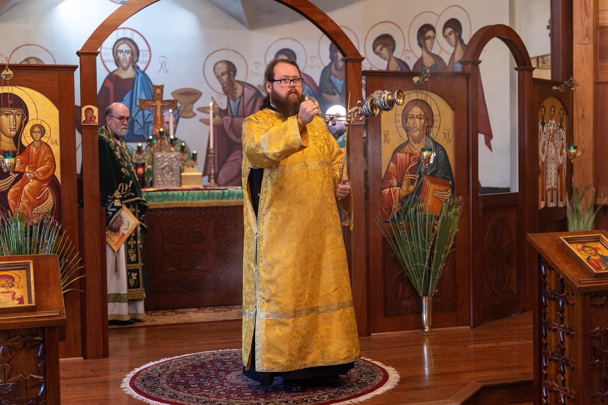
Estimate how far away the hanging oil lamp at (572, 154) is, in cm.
592.2
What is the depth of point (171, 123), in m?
6.816
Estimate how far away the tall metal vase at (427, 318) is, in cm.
504.3
